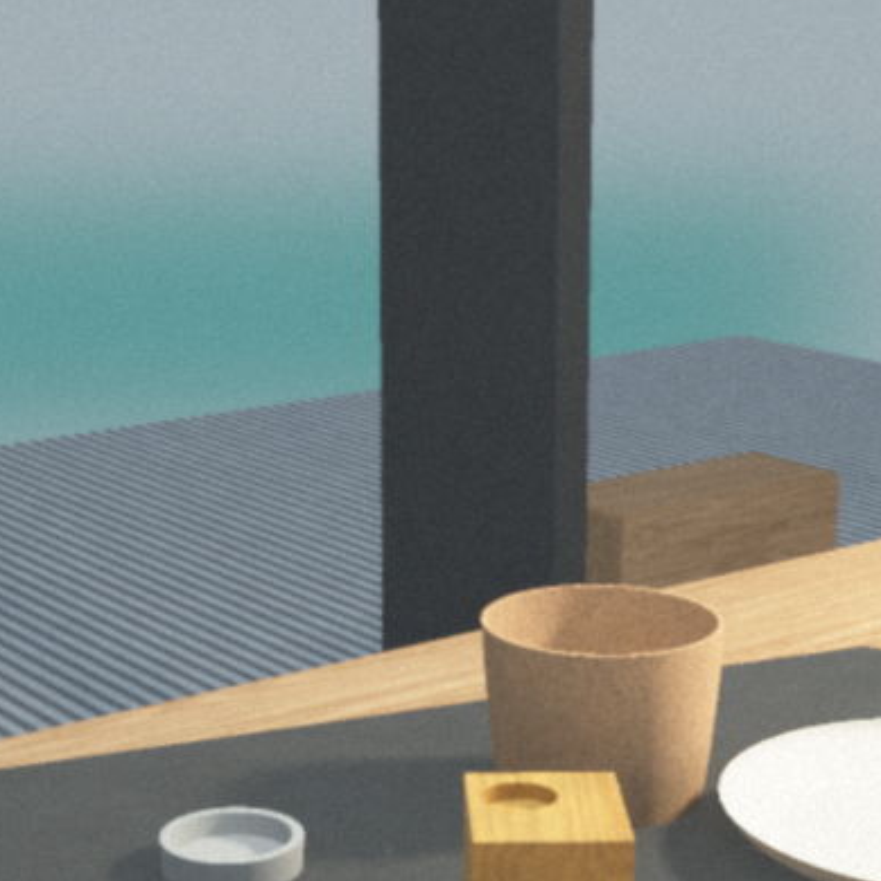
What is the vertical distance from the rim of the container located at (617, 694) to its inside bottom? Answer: 7.2 centimetres
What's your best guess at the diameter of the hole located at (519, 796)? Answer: 2.8 centimetres
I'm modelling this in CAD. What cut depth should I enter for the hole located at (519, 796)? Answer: 0.7 centimetres
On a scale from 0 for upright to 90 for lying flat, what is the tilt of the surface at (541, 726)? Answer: 6 degrees
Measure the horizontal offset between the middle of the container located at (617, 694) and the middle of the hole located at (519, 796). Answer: 17.2 centimetres
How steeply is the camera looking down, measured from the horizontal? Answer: 13 degrees
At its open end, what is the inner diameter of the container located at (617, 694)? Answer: 9.9 centimetres
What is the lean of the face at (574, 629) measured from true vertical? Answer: 4 degrees
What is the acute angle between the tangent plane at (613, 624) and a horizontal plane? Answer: 86 degrees
